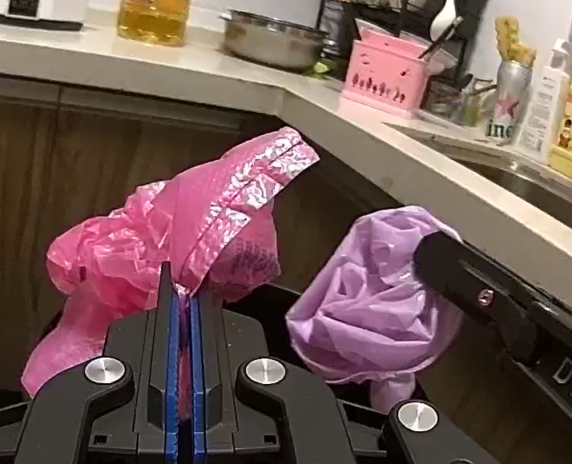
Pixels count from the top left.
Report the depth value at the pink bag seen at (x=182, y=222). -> around 0.124 m
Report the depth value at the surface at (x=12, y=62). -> around 0.561 m
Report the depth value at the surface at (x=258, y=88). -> around 0.725 m
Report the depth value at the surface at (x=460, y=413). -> around 0.418 m
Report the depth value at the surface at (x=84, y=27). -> around 0.898 m
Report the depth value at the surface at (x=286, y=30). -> around 1.038 m
